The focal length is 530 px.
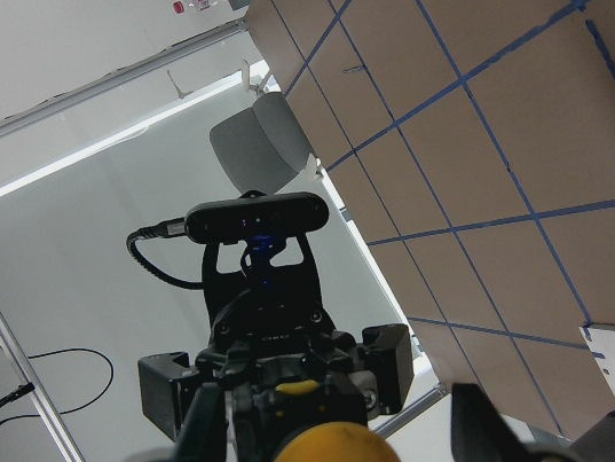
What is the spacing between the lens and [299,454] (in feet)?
0.432

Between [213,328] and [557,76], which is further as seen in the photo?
[557,76]

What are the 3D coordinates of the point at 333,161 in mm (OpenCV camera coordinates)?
(70, -186, 1415)

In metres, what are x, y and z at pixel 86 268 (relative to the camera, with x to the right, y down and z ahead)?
(-1.030, 0.176, 2.467)

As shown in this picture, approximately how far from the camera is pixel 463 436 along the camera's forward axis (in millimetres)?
141

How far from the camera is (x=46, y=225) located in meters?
2.434

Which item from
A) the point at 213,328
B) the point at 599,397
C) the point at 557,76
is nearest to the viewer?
the point at 213,328

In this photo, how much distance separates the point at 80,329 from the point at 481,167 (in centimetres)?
212.8

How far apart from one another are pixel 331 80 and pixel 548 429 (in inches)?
34.62

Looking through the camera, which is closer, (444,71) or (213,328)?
(213,328)

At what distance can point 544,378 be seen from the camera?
1.047 metres

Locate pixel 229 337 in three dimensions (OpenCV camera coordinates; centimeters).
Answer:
(-4.2, 5.7, 28.6)

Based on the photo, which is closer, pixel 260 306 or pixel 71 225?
pixel 260 306

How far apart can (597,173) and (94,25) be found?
249.6 centimetres

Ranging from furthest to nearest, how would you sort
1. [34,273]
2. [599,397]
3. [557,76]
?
1. [34,273]
2. [599,397]
3. [557,76]

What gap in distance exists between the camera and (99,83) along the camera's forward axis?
1358 millimetres

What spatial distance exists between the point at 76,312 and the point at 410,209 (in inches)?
73.36

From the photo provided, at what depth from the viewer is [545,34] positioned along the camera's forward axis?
0.645m

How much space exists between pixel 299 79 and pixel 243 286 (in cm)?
109.9

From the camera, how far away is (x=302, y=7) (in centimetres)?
114.3

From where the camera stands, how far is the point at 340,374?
8.18 inches

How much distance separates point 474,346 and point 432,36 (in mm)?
730

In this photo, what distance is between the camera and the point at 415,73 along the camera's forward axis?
914 millimetres
